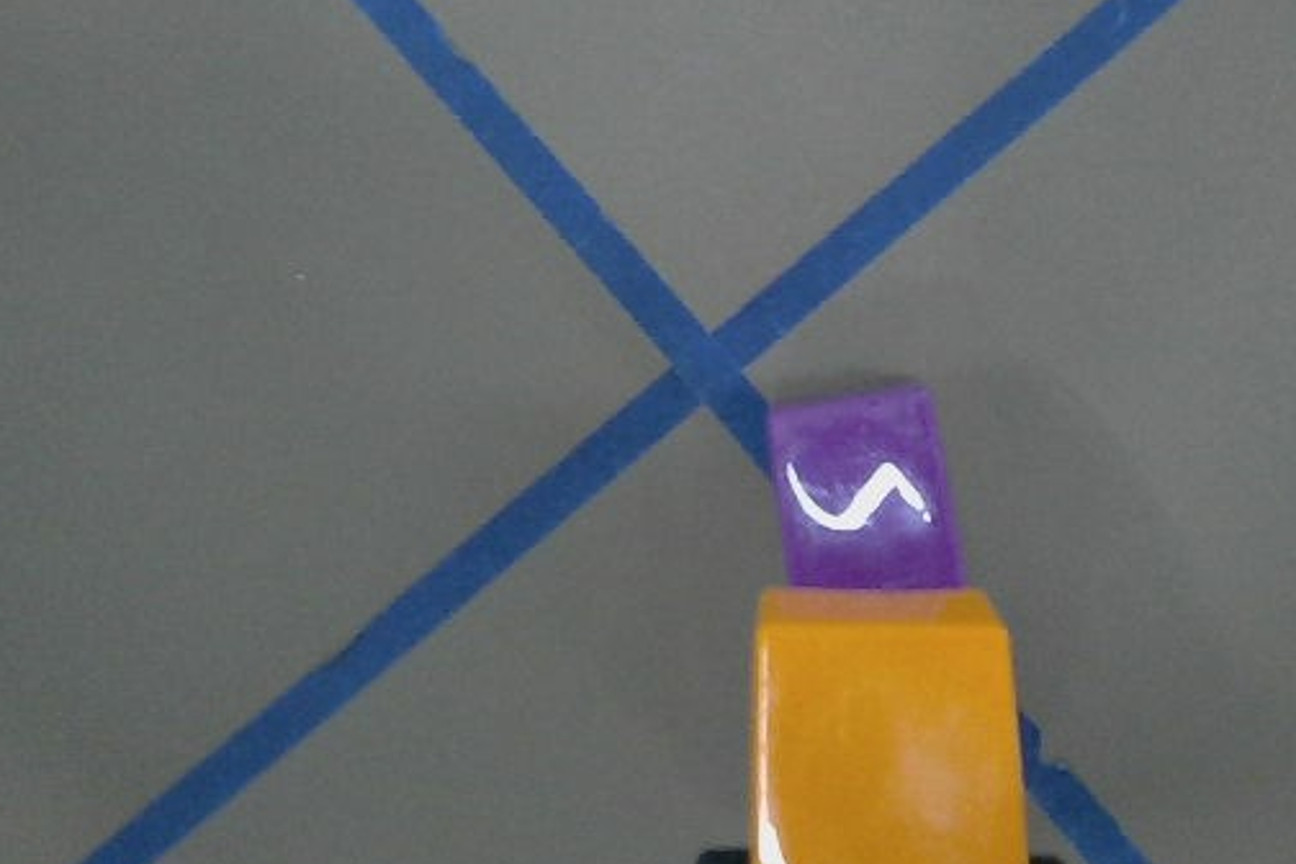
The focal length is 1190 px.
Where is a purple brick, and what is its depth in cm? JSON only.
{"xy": [862, 484], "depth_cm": 21.5}
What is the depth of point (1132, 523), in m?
0.238
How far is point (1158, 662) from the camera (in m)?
0.238
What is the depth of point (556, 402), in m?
0.243
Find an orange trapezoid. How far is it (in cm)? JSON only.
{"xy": [883, 744], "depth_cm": 15.1}
